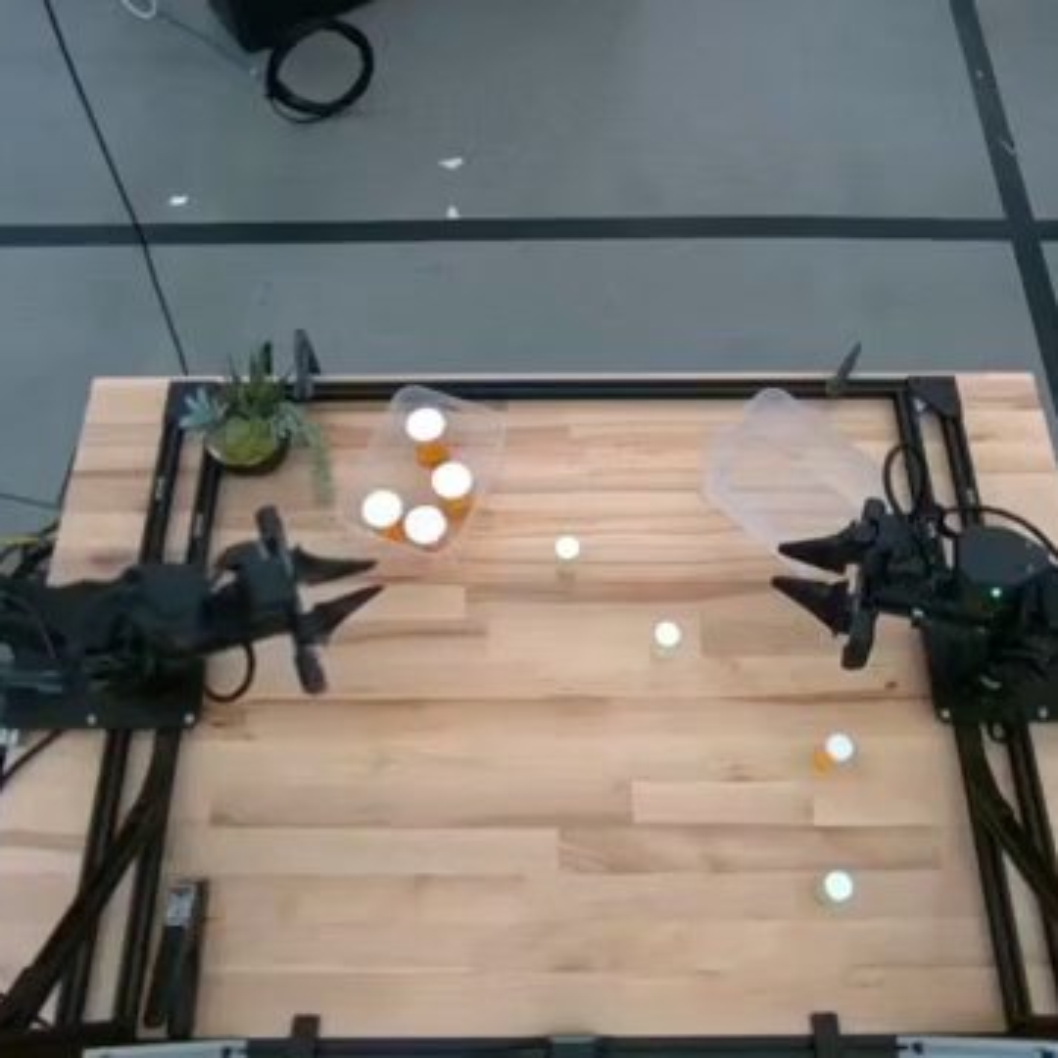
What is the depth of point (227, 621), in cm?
85.7
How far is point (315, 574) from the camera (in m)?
0.907
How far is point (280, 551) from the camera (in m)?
0.912
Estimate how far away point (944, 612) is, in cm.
87.5
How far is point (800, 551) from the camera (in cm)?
94.8
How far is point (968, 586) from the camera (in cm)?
82.4
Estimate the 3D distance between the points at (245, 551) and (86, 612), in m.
0.158
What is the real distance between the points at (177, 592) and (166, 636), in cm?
4.5
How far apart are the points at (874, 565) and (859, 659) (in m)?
0.115
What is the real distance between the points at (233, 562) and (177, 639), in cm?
8.1
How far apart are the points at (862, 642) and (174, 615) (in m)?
0.596
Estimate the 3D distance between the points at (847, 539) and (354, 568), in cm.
48.6
